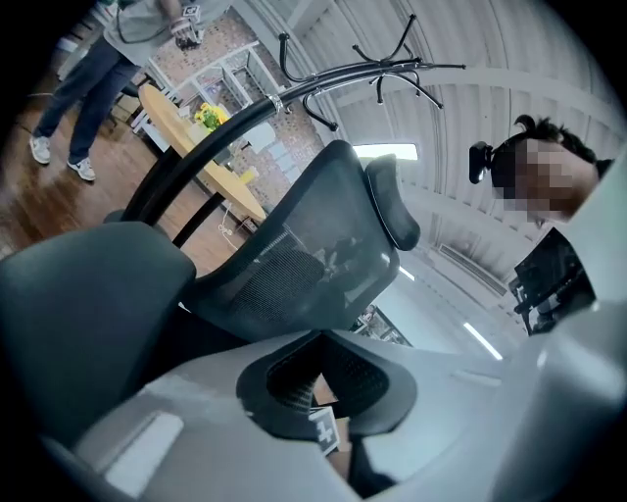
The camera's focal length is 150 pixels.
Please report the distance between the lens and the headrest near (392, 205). Around 17.2 inches.
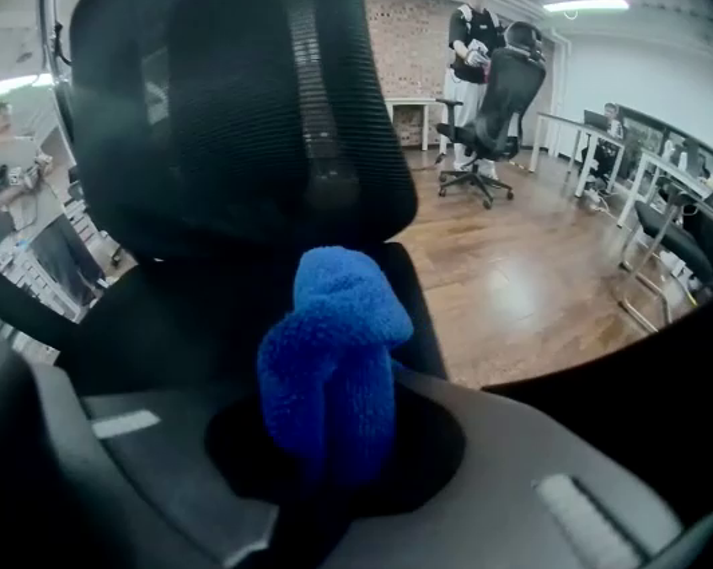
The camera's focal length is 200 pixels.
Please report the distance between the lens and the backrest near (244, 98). Around 4.0 inches.
